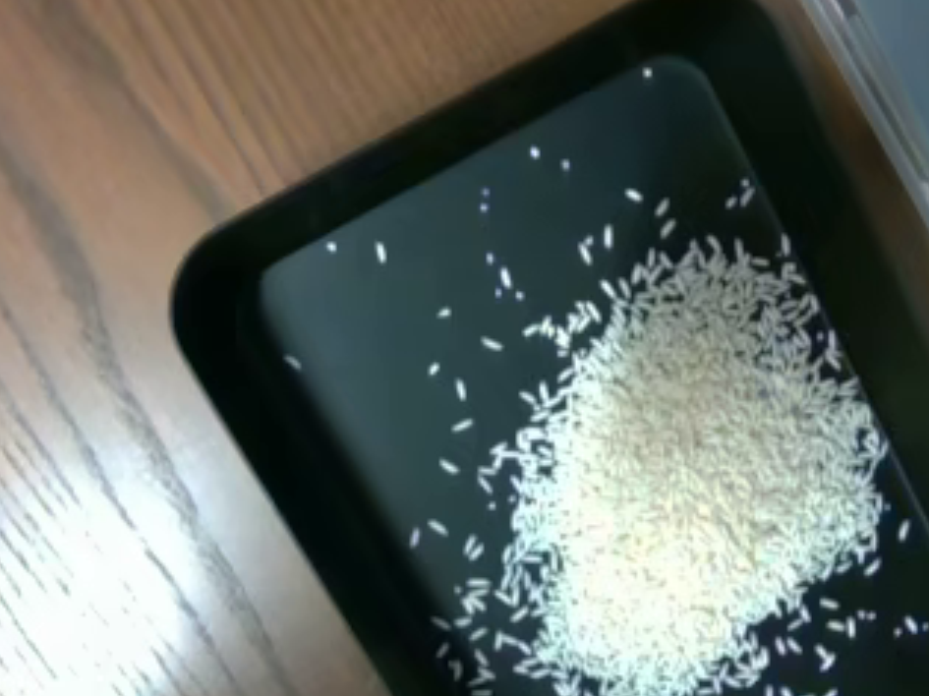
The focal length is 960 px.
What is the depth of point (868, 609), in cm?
32.3
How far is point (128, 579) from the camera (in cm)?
30.1
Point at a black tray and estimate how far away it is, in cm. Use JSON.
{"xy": [240, 287], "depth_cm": 29.1}
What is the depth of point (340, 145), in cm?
29.2
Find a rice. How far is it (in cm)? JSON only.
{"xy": [682, 479], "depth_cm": 31.1}
